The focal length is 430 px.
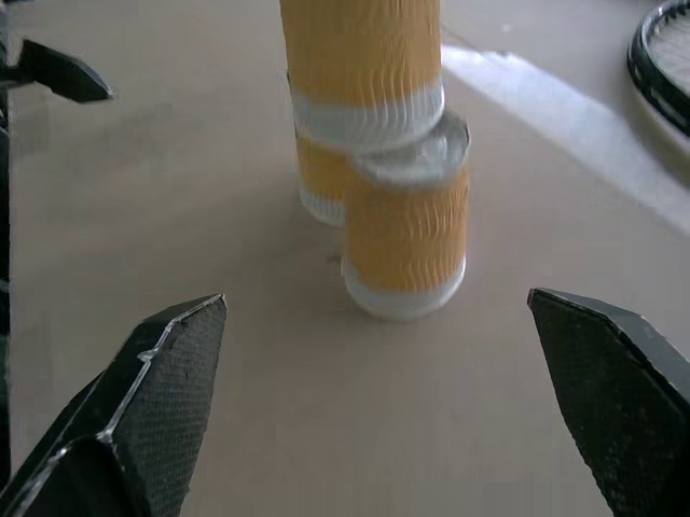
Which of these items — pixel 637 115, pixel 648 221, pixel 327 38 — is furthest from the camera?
pixel 637 115

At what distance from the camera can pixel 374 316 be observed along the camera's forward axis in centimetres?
22.9

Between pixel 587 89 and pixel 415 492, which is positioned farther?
pixel 587 89

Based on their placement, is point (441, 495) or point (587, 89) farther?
point (587, 89)

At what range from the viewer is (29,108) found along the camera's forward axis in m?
0.395

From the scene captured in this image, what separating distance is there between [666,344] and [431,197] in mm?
113

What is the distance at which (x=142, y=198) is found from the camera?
30.5 cm

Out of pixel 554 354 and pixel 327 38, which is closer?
pixel 554 354

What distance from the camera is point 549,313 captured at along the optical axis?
92 millimetres

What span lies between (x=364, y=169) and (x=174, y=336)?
0.122 meters

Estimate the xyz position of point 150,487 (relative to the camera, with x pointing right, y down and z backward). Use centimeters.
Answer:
(-2.8, 3.4, -6.3)

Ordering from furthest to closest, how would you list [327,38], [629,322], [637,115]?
1. [637,115]
2. [327,38]
3. [629,322]

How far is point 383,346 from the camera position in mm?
218

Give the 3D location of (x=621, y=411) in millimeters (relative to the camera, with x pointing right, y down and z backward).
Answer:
(46, 25, -68)

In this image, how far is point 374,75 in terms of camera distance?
6.30 inches

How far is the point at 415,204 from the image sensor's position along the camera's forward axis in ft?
0.566

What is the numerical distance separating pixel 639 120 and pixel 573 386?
0.299 m

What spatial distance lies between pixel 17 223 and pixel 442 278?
0.298 m

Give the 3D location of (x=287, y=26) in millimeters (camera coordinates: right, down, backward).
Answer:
(-21, -92, -166)

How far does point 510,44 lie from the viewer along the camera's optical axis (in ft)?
1.246

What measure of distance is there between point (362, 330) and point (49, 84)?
28.2cm

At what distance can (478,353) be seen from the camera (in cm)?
20.9

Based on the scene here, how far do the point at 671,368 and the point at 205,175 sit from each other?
0.302 m
